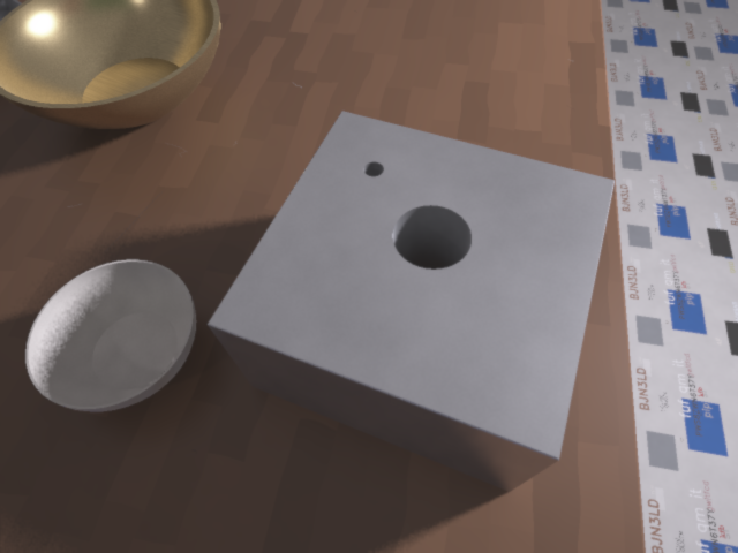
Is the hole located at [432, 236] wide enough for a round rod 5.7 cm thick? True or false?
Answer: false
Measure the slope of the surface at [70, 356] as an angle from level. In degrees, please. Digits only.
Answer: 46
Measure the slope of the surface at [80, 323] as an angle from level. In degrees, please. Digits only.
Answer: 49
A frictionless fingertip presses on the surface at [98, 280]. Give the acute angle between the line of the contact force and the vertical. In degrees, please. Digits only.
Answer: 74
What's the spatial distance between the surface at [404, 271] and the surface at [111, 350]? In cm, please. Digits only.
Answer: 18.0
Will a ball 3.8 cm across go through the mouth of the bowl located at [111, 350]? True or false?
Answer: true
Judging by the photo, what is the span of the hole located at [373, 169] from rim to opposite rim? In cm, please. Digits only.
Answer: 1.0
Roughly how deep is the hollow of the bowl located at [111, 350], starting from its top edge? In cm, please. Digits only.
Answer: 2.8
